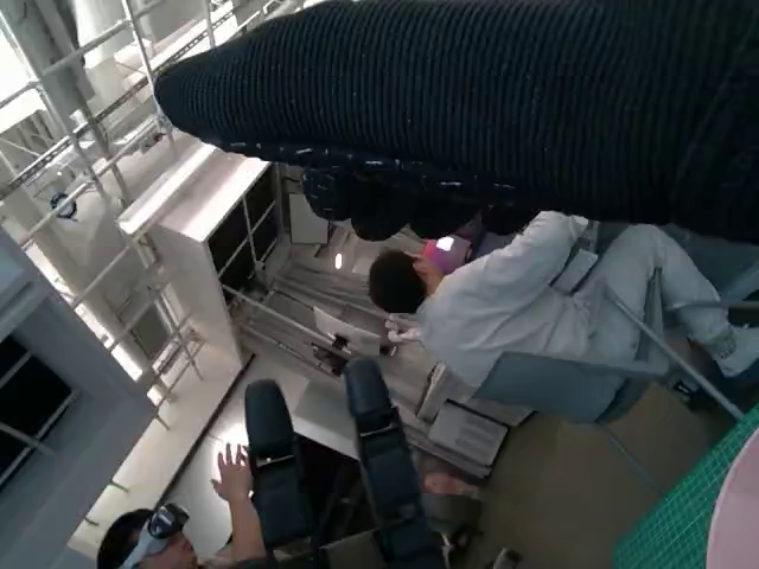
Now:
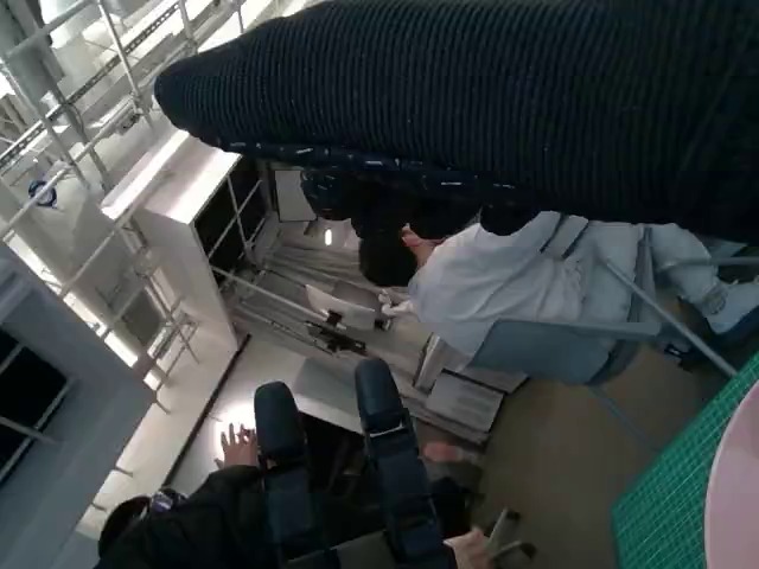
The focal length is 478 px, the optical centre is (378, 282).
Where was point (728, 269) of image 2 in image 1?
[739, 313]
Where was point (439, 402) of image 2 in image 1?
[442, 432]
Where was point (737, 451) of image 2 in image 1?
[739, 494]
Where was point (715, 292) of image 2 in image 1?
[725, 334]
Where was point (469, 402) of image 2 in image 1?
[472, 434]
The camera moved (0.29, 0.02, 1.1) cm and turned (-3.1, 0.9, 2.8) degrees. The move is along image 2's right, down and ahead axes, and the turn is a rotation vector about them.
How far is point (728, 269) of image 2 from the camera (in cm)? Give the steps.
Same point in image 1: (739, 313)
Lens distortion: small
With the camera's turn undone = (739, 313) rotated by (3.1, -0.9, -2.8) degrees = (727, 270)
Shift in x = 727 - 728 = -1 px, too small to triangulate
Depth ≈ 142.3 cm
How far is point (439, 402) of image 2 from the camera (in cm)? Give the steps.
Same point in image 1: (442, 432)
Lens distortion: small
With the camera's turn undone = (442, 432) rotated by (3.1, -0.9, -2.8) degrees = (440, 401)
Shift in x = 440 - 439 = 1 px, too small to triangulate
Depth ≈ 388.0 cm
